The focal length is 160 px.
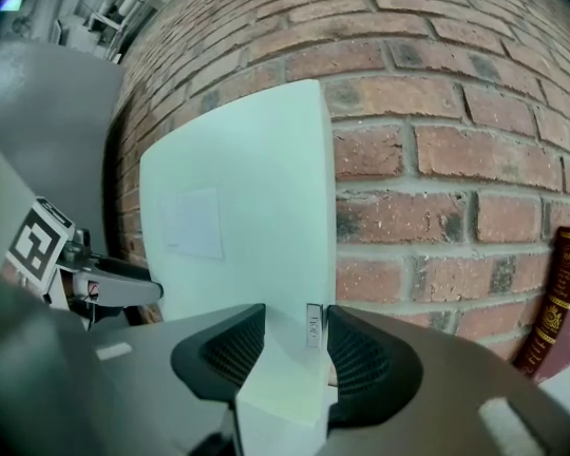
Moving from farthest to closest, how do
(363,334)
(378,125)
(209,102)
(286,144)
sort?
1. (209,102)
2. (378,125)
3. (286,144)
4. (363,334)

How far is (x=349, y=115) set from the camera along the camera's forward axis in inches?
4.81

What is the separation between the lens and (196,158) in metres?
0.11

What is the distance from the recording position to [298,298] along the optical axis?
97 millimetres

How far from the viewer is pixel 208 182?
0.11 meters

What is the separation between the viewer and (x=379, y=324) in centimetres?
6.3

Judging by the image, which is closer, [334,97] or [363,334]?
[363,334]

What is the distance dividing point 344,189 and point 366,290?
0.324 feet

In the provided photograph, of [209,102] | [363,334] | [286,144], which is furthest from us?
[209,102]

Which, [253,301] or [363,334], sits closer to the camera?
[363,334]

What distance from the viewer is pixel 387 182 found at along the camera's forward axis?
0.12 m

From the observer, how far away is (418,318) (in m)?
0.12

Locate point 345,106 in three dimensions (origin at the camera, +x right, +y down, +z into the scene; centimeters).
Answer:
(5.6, -11.5, 12.2)

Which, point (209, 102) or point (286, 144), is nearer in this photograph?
point (286, 144)

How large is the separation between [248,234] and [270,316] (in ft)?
0.19

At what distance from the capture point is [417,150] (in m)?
0.10

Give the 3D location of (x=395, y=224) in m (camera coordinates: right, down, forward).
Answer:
(0.095, -0.003, 0.120)

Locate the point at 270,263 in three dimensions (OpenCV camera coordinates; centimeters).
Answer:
(-0.9, 2.3, 10.0)

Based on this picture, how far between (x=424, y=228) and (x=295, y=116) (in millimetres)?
136

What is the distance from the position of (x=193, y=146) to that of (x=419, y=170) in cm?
18.7

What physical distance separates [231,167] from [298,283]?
8.8 cm

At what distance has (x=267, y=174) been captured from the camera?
3.73 inches

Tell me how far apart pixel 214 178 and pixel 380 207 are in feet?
0.44
